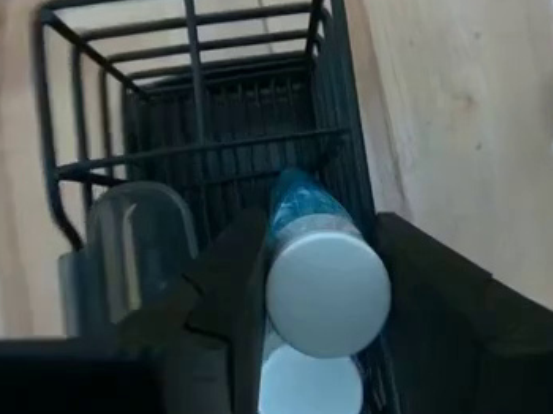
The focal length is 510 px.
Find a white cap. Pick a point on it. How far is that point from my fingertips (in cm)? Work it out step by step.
Where the fingertips would meet: pixel (320, 233), depth ≈ 11.0 cm
White cap: pixel (326, 286), depth ≈ 8.2 cm
Ahead = object depth - fingertip depth = 8.2 - 11.0 = -2.8 cm
Right of the fingertips ≈ -0.2 cm
Down from the fingertips ≈ 0.4 cm
Distance = √(ahead² + right² + down²) = √((-2.8)² + (-0.2)² + 0.4²) = 2.8 cm
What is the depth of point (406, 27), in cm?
23.2
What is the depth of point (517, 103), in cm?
22.5
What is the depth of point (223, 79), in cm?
22.7
